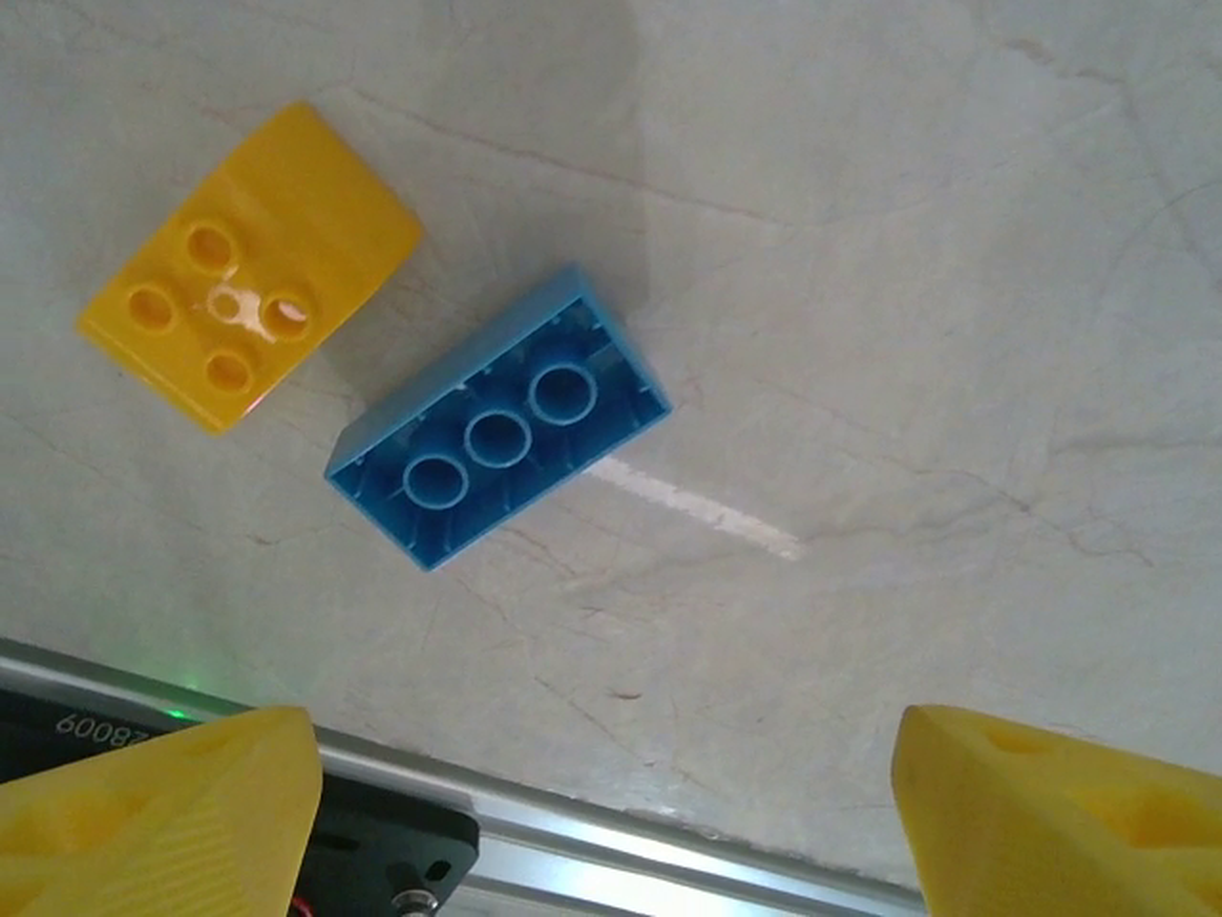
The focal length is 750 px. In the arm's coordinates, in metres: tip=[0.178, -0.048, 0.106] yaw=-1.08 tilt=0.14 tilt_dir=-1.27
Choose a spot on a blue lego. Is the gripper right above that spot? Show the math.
Blue lego: at (545, 390)
Going straight down, the gripper lands at: (555, 480)
Offset right in the image ≈ -0.002 m
Offset up in the image ≈ 0.018 m
Image right, in the arm's axes = (cos(yaw), sin(yaw)) = (cos(-1.08), sin(-1.08)) = (0.471, -0.882)
Image up, in the arm's axes = (-sin(yaw), cos(yaw)) = (0.882, 0.471)
Move = offset right × image right + offset up × image up = -0.002 × (0.471, -0.882) + 0.018 × (0.882, 0.471) = (0.015, 0.010) m
New position = tip + move = (0.178, -0.048) + (0.015, 0.010) = (0.193, -0.038) m
Distance to move = √(0.015² + 0.010²) = 0.018 m
Lined up (within 0.02 m)? 0.018 < 0.02, so yes
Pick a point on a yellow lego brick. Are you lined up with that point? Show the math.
Yellow lego brick: at (291, 234)
Going straight down, the gripper lands at: (555, 480)
Offset right in the image ≈ -0.044 m
Offset up in the image ≈ 0.050 m
Image right, in the arm's axes = (cos(yaw), sin(yaw)) = (cos(-1.08), sin(-1.08)) = (0.471, -0.882)
Image up, in the arm's axes = (-sin(yaw), cos(yaw)) = (0.882, 0.471)
Move = offset right × image right + offset up × image up = -0.044 × (0.471, -0.882) + 0.050 × (0.882, 0.471) = (0.023, 0.062) m
New position = tip + move = (0.178, -0.048) + (0.023, 0.062) = (0.201, 0.014) m
Distance to move = √(0.023² + 0.062²) = 0.066 m
Lined up (within 0.02 m)? 0.066 ≥ 0.02, so no
